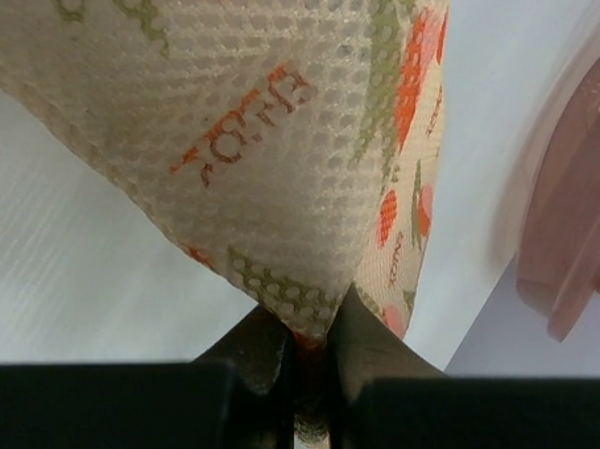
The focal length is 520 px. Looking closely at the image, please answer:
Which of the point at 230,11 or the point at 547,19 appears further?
the point at 547,19

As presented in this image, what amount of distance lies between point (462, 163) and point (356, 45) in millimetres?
380

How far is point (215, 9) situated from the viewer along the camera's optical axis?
75 millimetres

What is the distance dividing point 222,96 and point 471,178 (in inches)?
16.85

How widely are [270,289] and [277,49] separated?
0.140ft

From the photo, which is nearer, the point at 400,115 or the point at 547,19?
the point at 400,115

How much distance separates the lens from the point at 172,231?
9.1cm

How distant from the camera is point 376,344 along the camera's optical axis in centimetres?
8.7

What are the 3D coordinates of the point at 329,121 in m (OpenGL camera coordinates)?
(0.005, 0.017, -0.086)

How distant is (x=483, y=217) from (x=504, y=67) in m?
0.188

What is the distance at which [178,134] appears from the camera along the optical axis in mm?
83

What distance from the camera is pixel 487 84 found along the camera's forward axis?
0.407m

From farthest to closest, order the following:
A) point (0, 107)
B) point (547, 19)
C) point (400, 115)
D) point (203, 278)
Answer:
point (547, 19) > point (203, 278) > point (0, 107) > point (400, 115)

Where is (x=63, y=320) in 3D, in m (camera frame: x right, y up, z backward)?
(-0.095, -0.039, -0.210)

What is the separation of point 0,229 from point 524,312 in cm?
76.0

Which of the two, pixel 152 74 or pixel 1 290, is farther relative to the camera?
pixel 1 290

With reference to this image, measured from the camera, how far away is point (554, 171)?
0.557m

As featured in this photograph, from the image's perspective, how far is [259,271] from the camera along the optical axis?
0.311 feet

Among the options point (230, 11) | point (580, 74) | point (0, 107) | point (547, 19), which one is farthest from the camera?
point (580, 74)

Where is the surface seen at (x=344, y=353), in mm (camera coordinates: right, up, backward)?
(7, -21, -83)

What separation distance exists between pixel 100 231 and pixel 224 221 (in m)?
0.130

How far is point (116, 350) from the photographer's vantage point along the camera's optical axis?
0.239 metres

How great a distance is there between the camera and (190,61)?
3.06 inches
